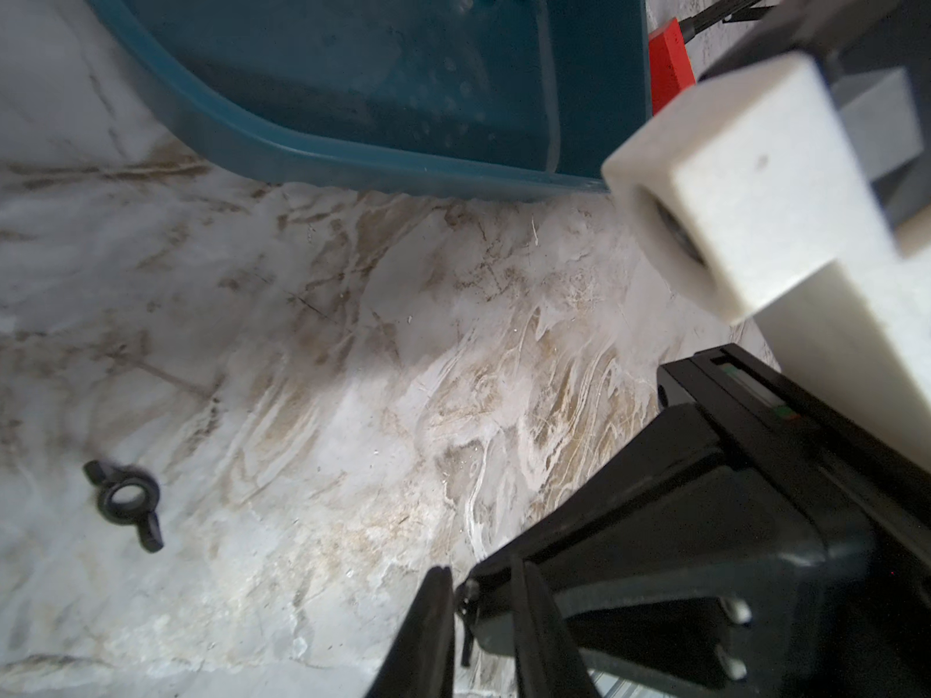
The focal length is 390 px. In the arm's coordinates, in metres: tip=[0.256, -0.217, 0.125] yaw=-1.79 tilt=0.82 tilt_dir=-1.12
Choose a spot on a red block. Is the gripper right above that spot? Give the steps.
Red block: pixel (672, 74)
Going straight down, the gripper lands at: (330, 481)
Error right in the picture ≈ 0.256 m
Error up in the picture ≈ 0.266 m
Picture right, in the arm's axes = (cos(yaw), sin(yaw)) = (cos(-1.79), sin(-1.79)) = (-0.217, -0.976)
Picture up, in the arm's axes = (-sin(yaw), cos(yaw)) = (0.976, -0.217)
Move = error right × picture right + error up × picture up = 0.256 × (-0.217, -0.976) + 0.266 × (0.976, -0.217) = (0.204, -0.308) m
Goal = tip + move = (0.256, -0.217) + (0.204, -0.308) = (0.460, -0.525) m
Length of the move = √(0.204² + (-0.308)²) = 0.369 m
Lined up (within 0.02 m)? 0.369 ≥ 0.02, so no
